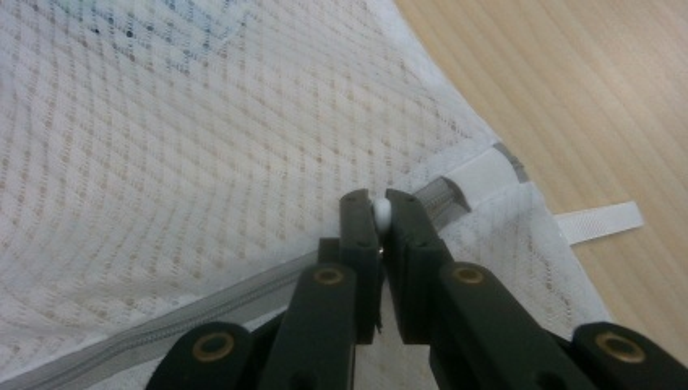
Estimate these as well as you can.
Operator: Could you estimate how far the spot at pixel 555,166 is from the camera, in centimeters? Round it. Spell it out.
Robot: Fourteen centimetres
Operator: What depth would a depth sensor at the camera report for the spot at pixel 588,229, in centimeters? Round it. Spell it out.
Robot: Thirteen centimetres
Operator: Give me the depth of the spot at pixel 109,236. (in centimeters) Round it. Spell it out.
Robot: Twelve centimetres
